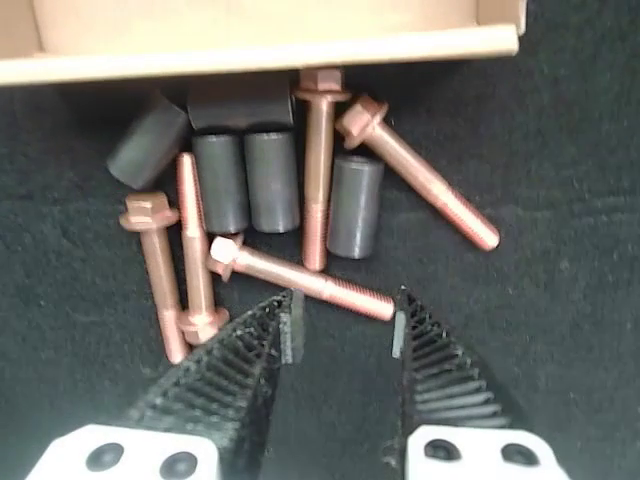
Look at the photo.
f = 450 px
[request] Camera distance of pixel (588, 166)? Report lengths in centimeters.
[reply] 16.6 cm.
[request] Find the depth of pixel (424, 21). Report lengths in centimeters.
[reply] 15.2 cm.
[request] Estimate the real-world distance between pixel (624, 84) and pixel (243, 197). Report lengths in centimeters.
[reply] 13.9 cm.
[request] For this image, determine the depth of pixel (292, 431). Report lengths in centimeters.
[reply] 21.7 cm.
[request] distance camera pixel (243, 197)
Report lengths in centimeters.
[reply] 16.9 cm.
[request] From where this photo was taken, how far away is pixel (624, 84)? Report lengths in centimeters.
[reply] 15.7 cm.
